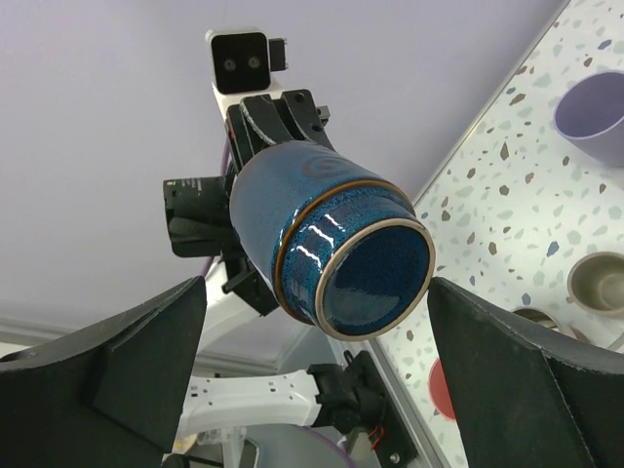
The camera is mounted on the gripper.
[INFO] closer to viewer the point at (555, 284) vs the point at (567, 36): the point at (555, 284)
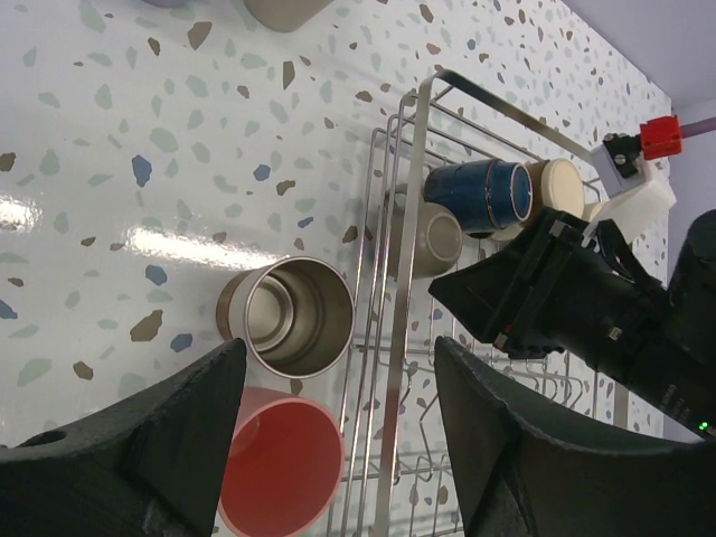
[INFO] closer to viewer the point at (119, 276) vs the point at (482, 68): the point at (119, 276)
